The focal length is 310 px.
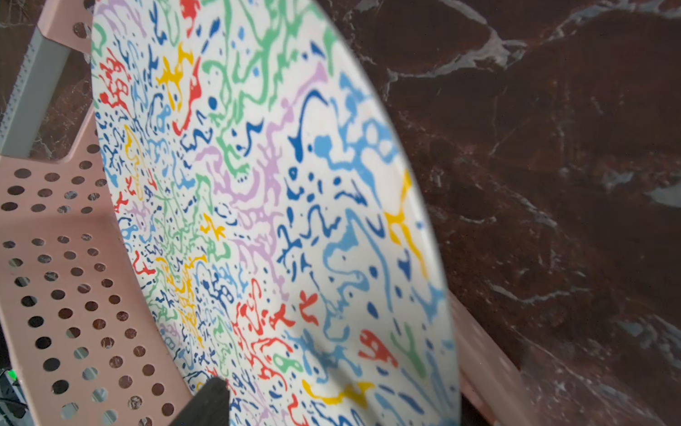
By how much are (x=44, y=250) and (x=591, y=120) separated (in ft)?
1.12

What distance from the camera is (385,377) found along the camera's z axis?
0.09 meters

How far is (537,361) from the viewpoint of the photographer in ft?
0.47

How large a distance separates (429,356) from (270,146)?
0.233 ft

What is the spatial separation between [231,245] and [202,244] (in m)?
0.03

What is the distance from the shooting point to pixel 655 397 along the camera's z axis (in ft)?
0.42

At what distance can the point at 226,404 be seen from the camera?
9.1 centimetres

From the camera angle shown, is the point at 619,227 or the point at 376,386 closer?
the point at 376,386

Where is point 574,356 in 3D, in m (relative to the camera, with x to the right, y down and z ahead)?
(0.101, 0.058, 0.137)

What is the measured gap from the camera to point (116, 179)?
213mm

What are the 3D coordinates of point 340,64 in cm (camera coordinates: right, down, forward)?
(0.0, -2.9, 6.6)

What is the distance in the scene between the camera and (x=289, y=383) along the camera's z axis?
0.440 ft

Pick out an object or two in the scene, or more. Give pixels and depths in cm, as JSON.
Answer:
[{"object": "plate", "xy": [274, 233], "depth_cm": 11.0}, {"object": "basket", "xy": [63, 281], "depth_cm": 21.1}]

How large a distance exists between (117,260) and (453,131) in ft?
0.88

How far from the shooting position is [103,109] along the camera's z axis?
0.612 feet

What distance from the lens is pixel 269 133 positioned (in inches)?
3.76

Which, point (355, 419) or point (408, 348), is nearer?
point (408, 348)

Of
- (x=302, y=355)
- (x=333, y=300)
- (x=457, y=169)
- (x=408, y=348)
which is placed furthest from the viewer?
(x=457, y=169)
